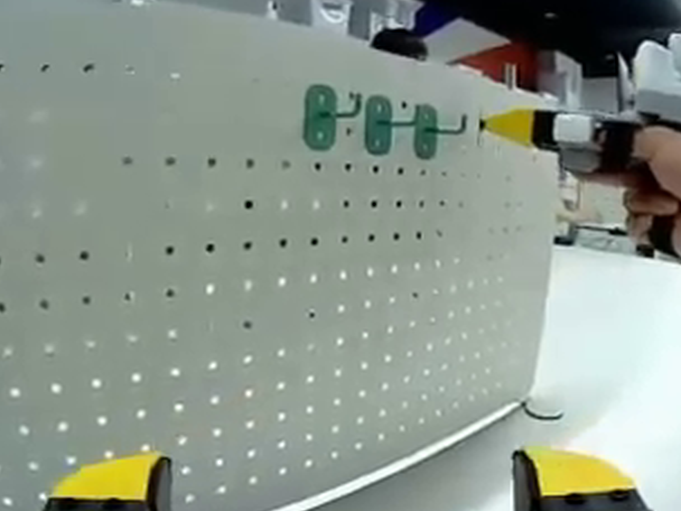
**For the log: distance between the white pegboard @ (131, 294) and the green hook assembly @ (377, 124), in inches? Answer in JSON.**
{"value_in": 8}

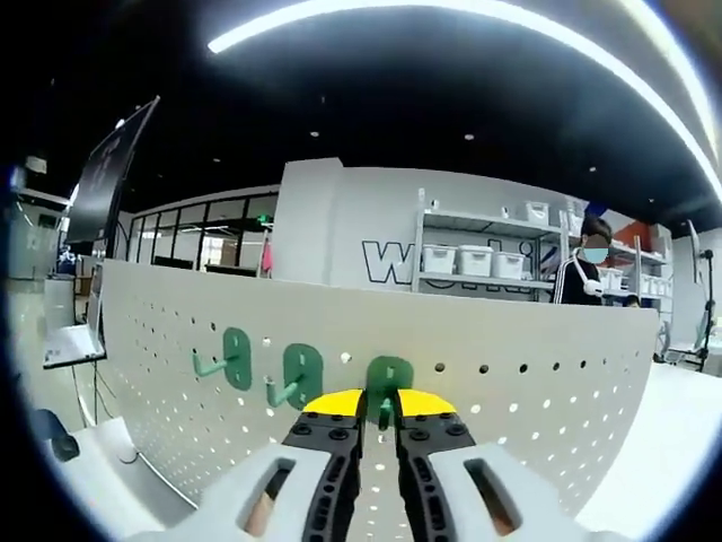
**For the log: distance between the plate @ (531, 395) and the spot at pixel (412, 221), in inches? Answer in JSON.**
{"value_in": 104}

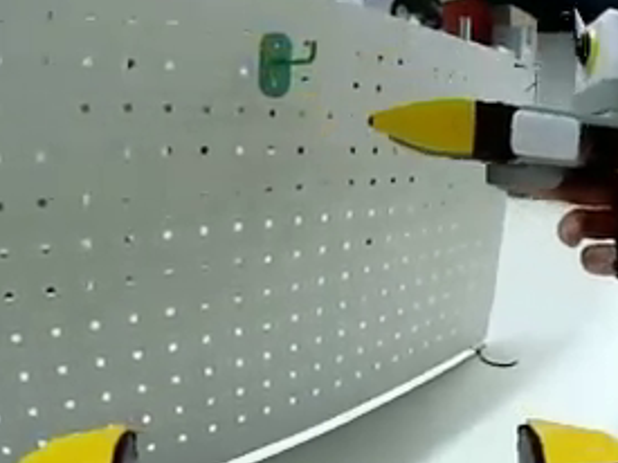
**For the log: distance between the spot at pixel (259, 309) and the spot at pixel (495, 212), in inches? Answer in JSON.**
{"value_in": 13}

